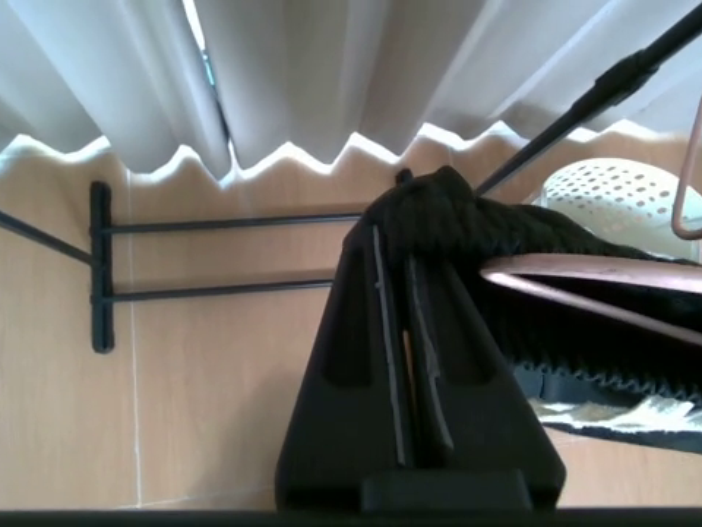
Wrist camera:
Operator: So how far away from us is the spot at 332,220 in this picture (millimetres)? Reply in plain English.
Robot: Seen from the camera, the spot at 332,220 lies at a depth of 1195 mm.
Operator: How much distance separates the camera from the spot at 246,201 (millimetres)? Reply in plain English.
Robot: The spot at 246,201 lies at roughly 1171 mm from the camera.
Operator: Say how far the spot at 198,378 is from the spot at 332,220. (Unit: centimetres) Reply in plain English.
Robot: The spot at 198,378 and the spot at 332,220 sit about 48.8 cm from each other.
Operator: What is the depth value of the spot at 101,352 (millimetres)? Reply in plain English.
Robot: The estimated depth of the spot at 101,352 from the camera is 1056 mm.
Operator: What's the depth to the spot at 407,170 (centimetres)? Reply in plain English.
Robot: The spot at 407,170 lies at roughly 123.7 cm from the camera.
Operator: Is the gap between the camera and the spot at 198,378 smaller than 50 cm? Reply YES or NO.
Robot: NO
